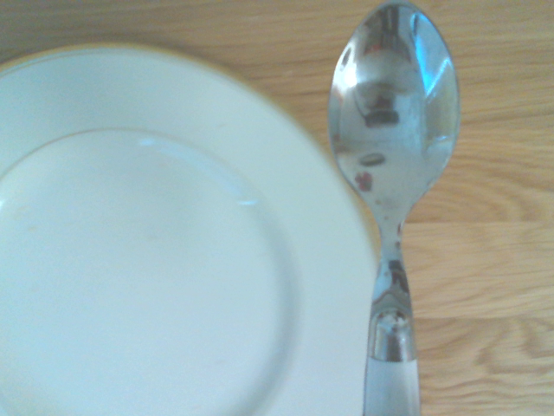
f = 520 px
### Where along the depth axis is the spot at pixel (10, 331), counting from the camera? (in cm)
Looks like 27.5 centimeters.

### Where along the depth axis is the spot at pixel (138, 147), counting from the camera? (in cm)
Looks like 27.3 centimeters.

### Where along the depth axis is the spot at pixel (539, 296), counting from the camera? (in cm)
Looks like 27.4 centimeters.

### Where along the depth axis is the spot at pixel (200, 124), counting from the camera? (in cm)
Looks like 26.9 centimeters.

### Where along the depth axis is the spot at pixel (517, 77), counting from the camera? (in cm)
Looks like 27.9 centimeters.

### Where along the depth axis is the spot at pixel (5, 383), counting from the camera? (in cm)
Looks like 27.3 centimeters.

